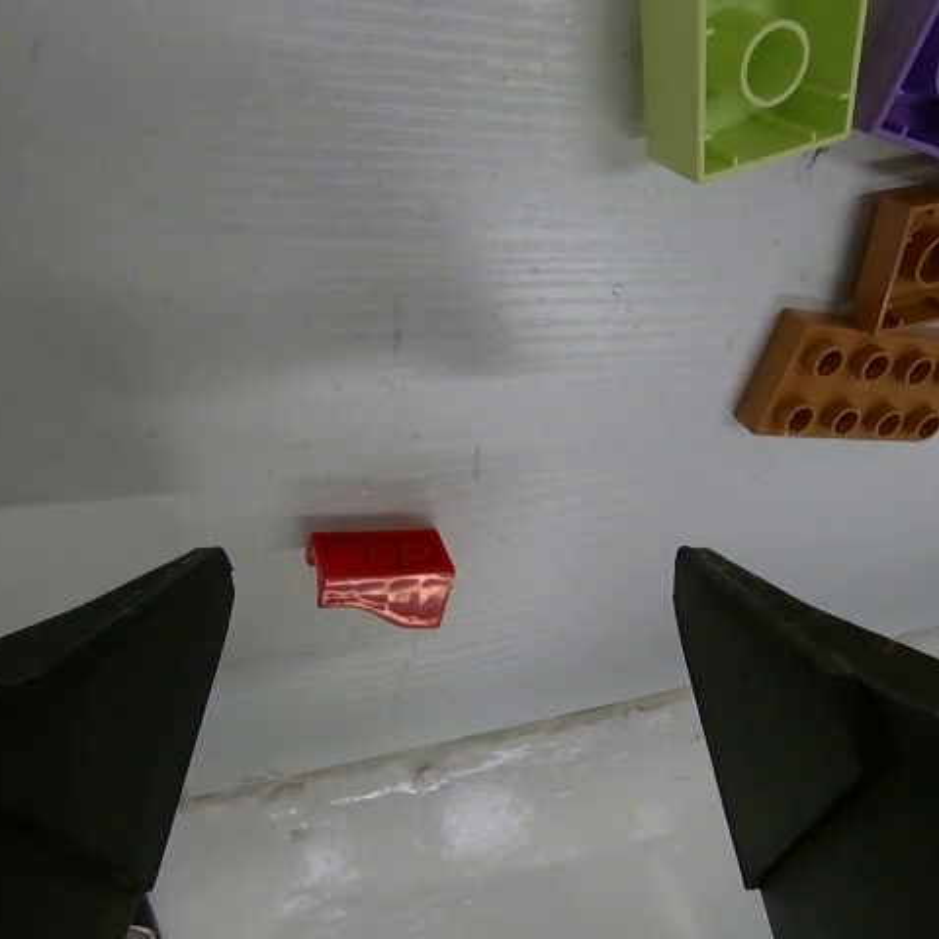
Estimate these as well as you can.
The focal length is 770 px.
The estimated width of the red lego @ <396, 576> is 20 millimeters.
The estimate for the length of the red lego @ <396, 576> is 31 millimeters.
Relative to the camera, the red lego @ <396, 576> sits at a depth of 176 millimeters.
